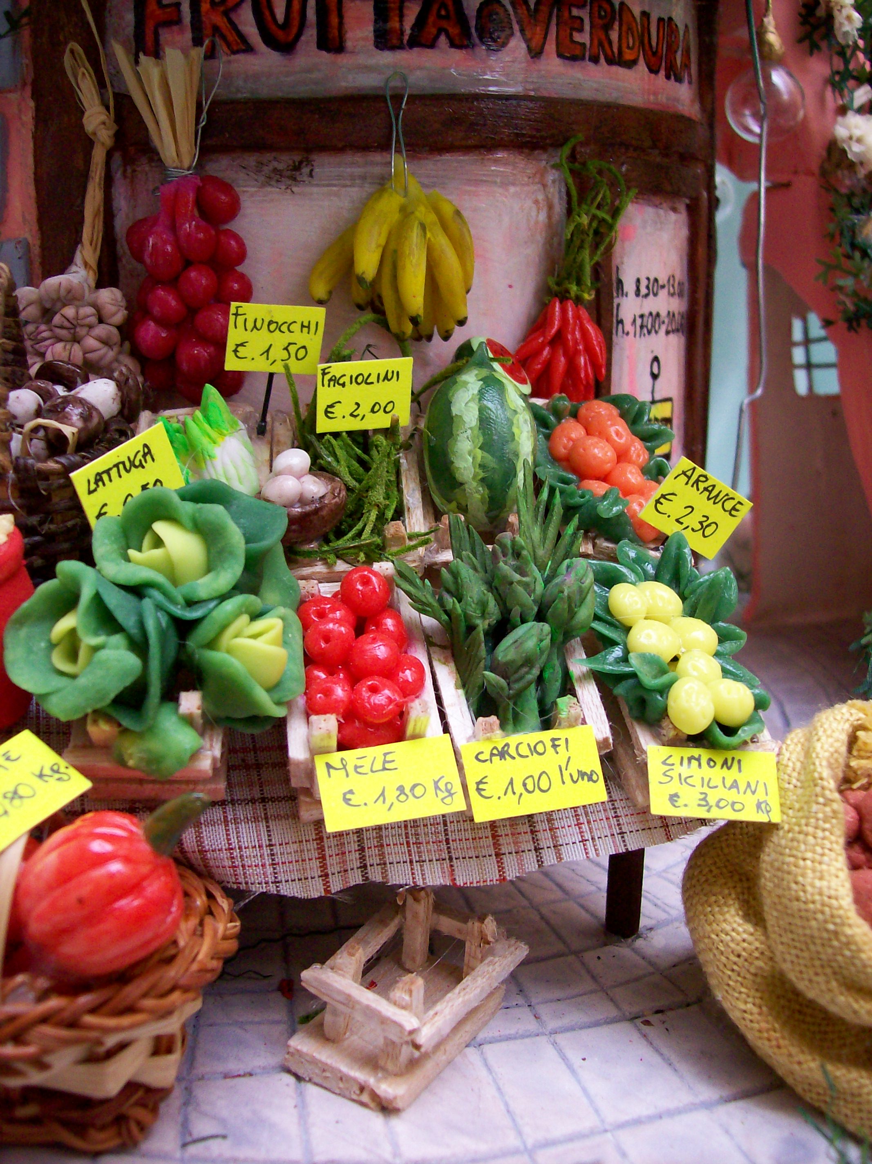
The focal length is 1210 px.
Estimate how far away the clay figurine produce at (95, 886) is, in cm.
20.0
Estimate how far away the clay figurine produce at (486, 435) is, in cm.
26.6
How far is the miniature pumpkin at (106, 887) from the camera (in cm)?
20.0
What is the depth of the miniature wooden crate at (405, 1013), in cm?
23.0
